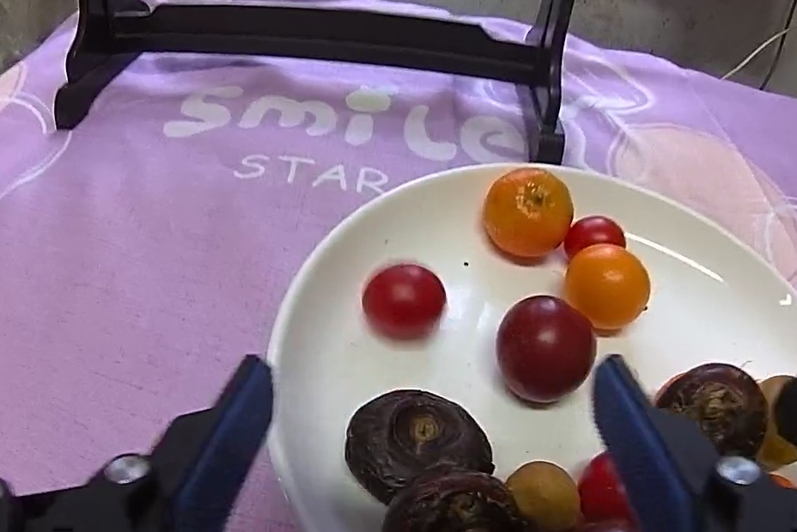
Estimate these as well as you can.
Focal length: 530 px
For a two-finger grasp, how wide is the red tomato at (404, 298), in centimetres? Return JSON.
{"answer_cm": 3.3}
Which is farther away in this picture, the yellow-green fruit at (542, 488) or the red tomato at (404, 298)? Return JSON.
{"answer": "red tomato"}
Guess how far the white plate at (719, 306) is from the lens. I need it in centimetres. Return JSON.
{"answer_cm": 24.7}
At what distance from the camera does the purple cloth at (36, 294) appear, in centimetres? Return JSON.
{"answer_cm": 19.8}
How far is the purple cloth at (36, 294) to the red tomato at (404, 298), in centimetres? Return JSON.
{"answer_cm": 17.7}
